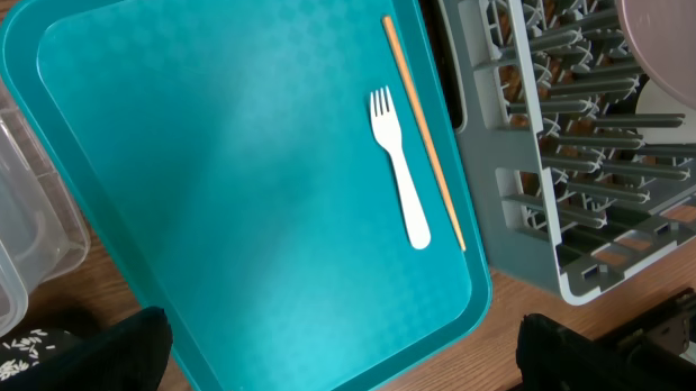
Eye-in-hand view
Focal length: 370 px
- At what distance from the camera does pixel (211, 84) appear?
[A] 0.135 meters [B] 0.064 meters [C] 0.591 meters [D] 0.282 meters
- D
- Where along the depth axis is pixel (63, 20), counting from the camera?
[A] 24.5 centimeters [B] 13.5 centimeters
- A
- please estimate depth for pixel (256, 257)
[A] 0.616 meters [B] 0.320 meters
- B
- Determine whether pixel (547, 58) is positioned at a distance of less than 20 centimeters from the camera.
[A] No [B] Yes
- A
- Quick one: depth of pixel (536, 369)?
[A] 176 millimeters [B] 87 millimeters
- B
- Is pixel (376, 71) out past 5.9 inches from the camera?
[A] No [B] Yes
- B
